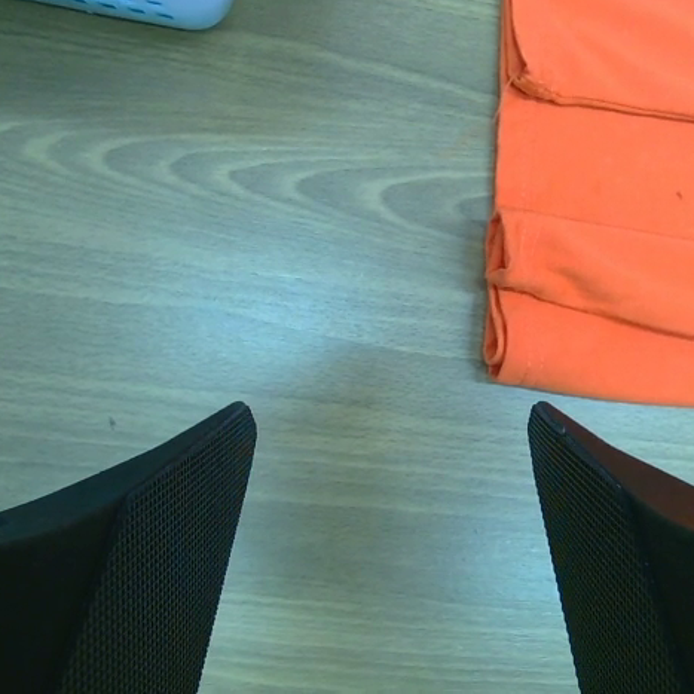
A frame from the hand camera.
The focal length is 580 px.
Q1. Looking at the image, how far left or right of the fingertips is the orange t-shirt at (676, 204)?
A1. Right 12.8 cm

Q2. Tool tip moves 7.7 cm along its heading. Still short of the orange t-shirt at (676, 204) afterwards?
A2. Yes

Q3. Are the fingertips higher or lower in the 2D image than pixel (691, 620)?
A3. Higher

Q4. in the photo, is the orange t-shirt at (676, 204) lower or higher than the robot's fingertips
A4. Higher

